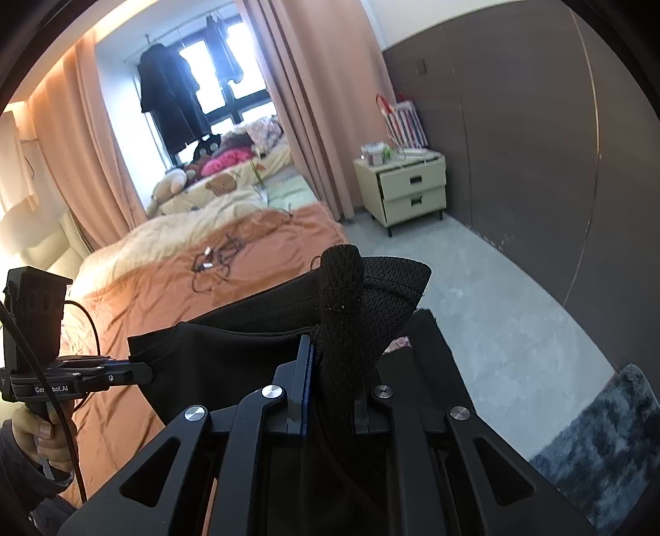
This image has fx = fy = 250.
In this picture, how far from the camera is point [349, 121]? about 1.42 m
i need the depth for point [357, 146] about 1.49 m
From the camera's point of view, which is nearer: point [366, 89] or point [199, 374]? point [199, 374]
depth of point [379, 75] about 1.29 m
